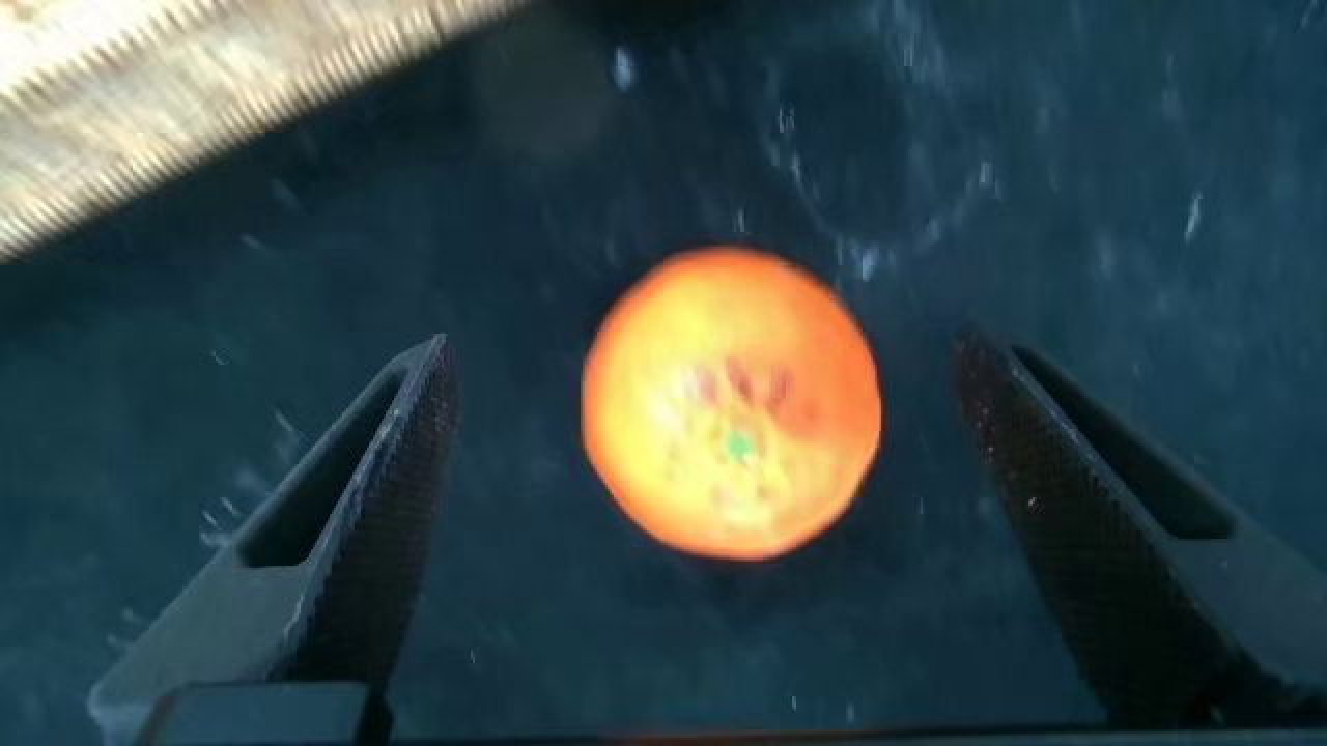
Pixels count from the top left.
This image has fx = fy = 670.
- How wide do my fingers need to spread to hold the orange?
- 0.067 meters.
